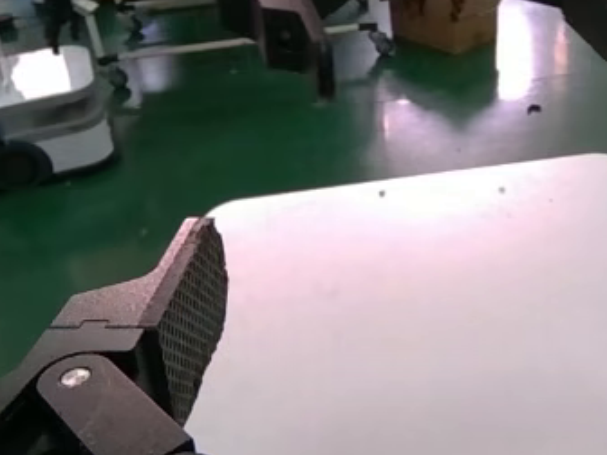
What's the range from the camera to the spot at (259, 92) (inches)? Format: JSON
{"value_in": 116.9}
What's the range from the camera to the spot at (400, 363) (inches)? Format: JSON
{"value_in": 29.9}
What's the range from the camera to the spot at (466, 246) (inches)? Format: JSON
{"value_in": 35.1}
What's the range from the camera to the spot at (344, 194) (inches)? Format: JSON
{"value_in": 39.9}
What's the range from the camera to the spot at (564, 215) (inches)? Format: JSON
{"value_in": 36.1}
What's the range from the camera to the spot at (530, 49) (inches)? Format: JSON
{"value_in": 119.2}
